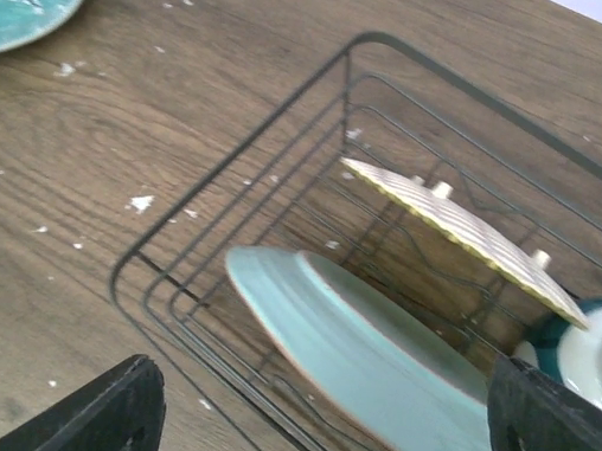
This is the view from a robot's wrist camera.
Input: What's the camera's distance to pixel [207, 269]?
Output: 36.6 cm
Input: Give the depth of pixel [148, 102] relative to the camera.
Output: 42.7 cm
Input: Given pixel [388, 69] and pixel [114, 240], return the one closer to the camera.
Output: pixel [114, 240]
